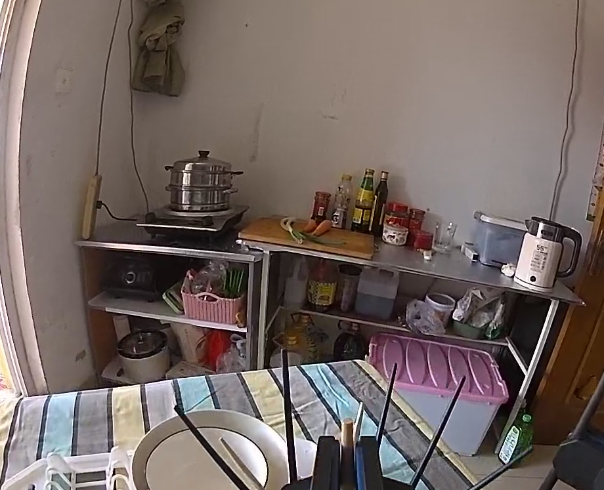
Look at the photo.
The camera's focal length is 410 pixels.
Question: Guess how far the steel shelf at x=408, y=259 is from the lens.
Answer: about 1.35 m

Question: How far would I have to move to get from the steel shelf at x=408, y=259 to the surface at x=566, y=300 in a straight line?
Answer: about 0.57 m

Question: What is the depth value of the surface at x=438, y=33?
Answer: about 1.48 m

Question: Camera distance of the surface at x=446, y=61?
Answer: about 1.50 m

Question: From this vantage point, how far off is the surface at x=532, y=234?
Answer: about 1.20 m

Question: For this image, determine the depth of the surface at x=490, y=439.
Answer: about 1.40 m

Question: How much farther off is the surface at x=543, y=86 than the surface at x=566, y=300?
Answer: about 0.29 m

